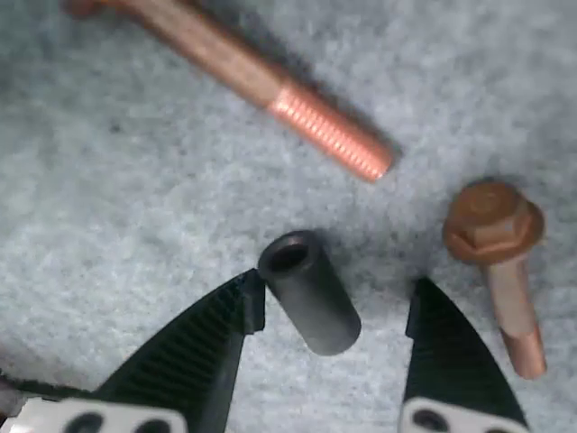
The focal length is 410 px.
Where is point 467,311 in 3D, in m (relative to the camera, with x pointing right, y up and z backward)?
(0.051, -0.028, -0.122)

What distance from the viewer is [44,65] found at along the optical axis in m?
0.093

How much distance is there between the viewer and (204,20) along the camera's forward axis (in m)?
0.074

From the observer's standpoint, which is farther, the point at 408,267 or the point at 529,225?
the point at 408,267

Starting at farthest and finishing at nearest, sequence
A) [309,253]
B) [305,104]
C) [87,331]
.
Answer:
[87,331] > [309,253] > [305,104]

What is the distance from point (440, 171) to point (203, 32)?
0.060m

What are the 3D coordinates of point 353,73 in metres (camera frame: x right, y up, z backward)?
(0.012, 0.030, -0.085)

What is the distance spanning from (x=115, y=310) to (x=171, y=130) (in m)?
0.081

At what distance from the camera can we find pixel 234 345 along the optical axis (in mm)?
104

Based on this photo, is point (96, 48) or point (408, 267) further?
point (408, 267)

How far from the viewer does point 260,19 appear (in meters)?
0.082

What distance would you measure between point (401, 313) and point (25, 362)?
0.166m

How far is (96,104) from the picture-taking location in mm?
98

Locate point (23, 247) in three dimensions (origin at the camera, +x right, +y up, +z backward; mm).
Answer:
(-89, -10, -132)

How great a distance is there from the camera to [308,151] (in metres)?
0.097

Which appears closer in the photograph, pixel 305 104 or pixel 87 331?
pixel 305 104

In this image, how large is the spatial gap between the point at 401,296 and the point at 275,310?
41 mm

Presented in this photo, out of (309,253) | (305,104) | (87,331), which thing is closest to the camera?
(305,104)

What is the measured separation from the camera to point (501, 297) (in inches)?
4.06

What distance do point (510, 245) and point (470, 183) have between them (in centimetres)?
1.8

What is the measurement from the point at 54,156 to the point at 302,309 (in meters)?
0.077

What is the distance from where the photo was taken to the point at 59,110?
0.328 feet

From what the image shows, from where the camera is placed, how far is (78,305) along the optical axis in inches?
5.81
